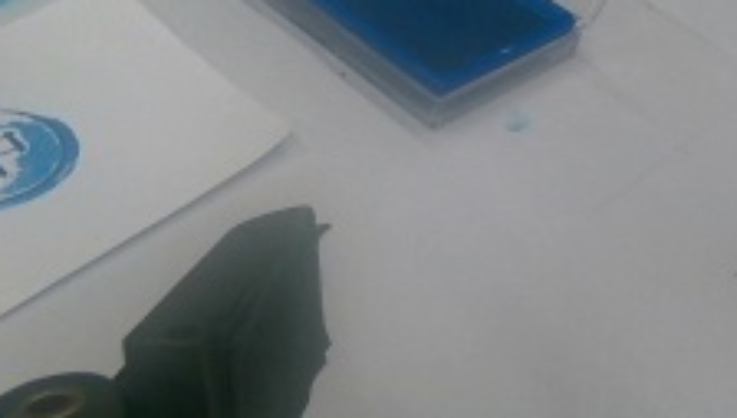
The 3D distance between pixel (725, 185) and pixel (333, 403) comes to 0.17 metres.
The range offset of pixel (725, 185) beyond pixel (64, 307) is 0.06 metres.
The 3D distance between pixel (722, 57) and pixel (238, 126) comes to 0.22 metres.
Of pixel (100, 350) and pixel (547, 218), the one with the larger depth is pixel (547, 218).
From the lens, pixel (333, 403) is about 0.18 metres away.
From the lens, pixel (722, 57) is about 0.31 metres away.
